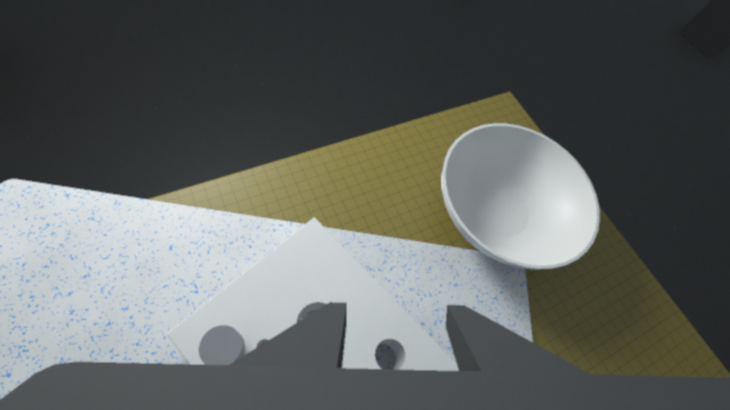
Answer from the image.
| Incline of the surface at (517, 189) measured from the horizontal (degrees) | 6 deg |
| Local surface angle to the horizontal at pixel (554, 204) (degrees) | 41 deg |
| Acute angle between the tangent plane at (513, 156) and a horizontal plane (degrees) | 46 deg |
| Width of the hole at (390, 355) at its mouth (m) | 0.026 meters |
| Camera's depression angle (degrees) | 62 deg |
